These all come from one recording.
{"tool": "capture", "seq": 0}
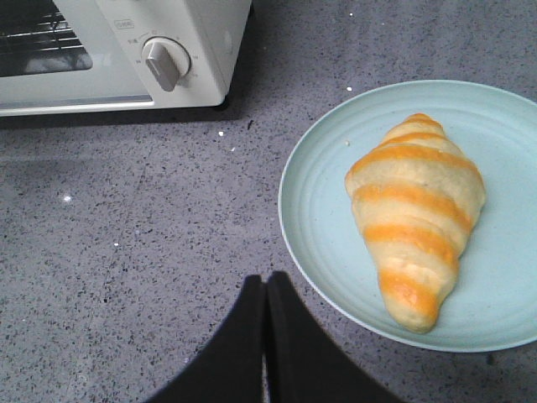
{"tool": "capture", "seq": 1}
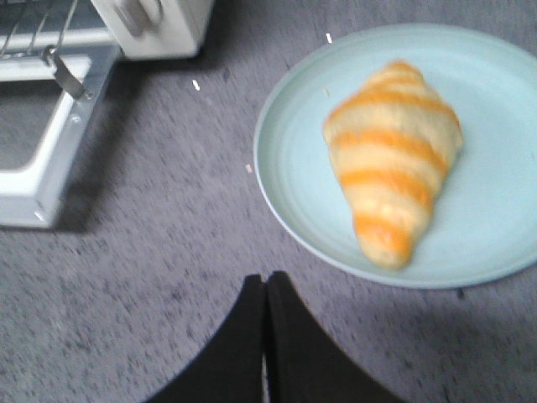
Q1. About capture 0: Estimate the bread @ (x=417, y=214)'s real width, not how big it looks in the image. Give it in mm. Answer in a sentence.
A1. From the image, the width of the bread @ (x=417, y=214) is estimated at 77mm.

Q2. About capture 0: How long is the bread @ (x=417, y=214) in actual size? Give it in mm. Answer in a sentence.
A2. Physically, the bread @ (x=417, y=214) is about 115mm in length.

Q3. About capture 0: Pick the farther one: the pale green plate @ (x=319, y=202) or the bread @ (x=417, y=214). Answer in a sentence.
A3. Of the pair the pale green plate @ (x=319, y=202) and the bread @ (x=417, y=214), the one farther out is the pale green plate.

